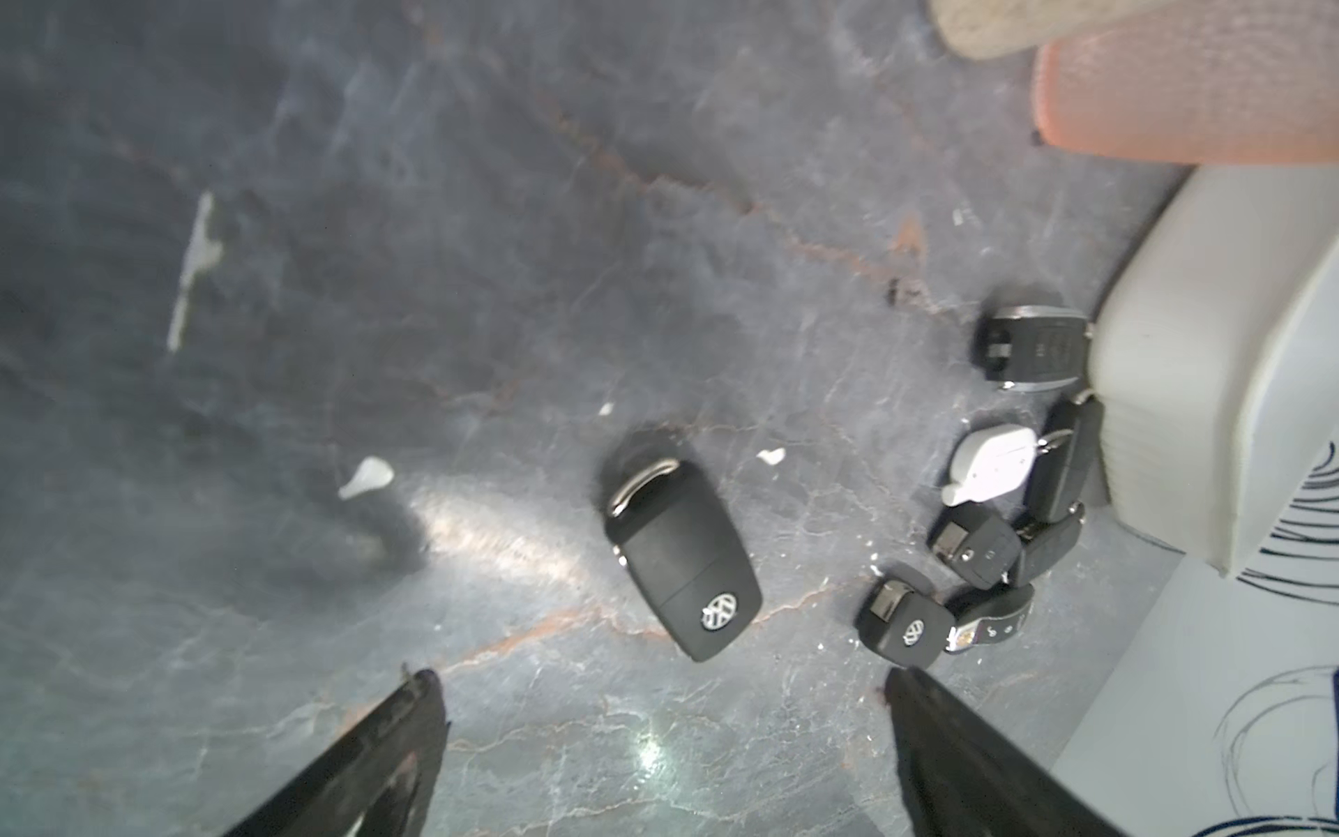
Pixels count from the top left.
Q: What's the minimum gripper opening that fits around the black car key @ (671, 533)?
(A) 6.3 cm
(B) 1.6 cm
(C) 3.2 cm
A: (C) 3.2 cm
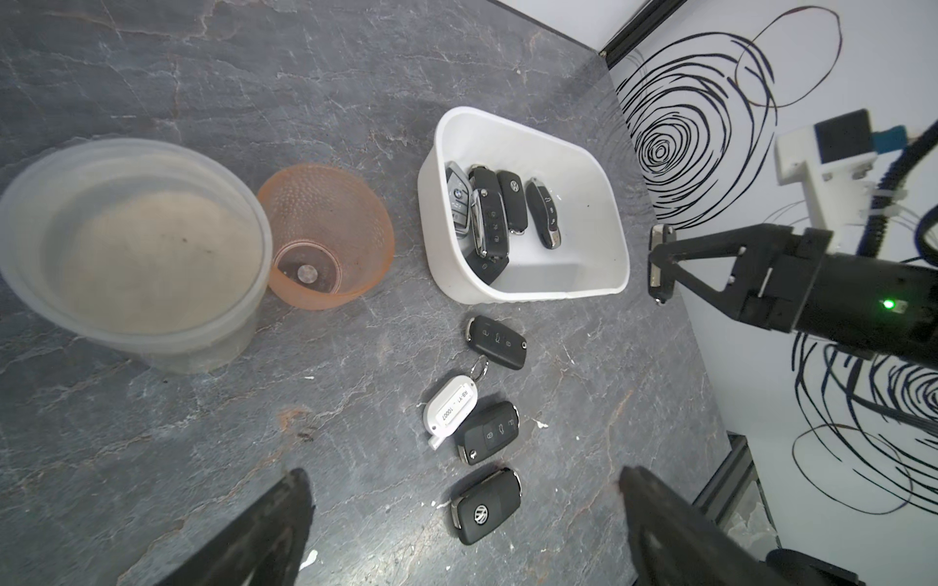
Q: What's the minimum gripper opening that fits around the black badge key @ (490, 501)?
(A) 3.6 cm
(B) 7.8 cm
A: (A) 3.6 cm
